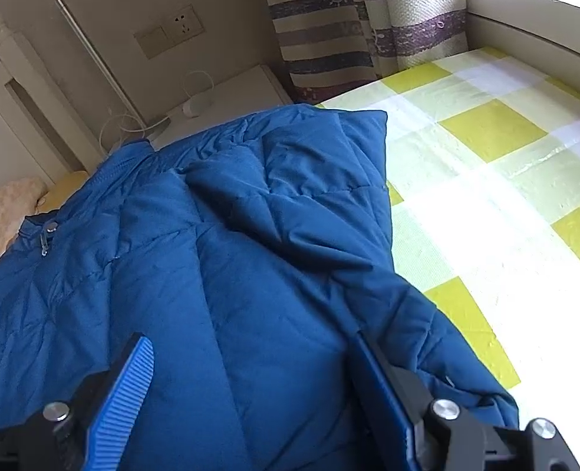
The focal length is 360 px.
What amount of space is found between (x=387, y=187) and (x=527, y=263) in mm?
80

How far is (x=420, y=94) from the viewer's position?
249 mm

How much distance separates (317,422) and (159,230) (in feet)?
0.442

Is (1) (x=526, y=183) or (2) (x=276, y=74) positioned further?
(2) (x=276, y=74)

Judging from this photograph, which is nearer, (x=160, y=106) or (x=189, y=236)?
(x=189, y=236)

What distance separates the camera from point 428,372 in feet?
0.330

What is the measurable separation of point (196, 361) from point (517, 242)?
5.73 inches

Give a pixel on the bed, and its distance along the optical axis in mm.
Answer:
[547,214], 144 mm

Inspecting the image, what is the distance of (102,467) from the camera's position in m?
0.058

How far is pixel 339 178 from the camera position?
0.173 meters

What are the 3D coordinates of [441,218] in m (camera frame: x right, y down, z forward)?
(0.074, -0.009, 0.167)

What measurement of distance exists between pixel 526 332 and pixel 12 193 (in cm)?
114.2

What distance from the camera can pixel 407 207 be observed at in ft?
0.590

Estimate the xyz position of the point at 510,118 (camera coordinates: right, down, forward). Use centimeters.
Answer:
(14.4, -7.6, 19.8)

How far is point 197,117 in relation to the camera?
0.781 meters

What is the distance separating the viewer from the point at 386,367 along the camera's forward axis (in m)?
0.092

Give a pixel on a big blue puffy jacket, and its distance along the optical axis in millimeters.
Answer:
(194,273), 164 millimeters

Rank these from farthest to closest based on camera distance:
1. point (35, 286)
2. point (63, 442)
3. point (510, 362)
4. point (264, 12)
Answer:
point (264, 12) > point (35, 286) > point (510, 362) > point (63, 442)

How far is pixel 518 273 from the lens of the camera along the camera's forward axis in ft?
0.436
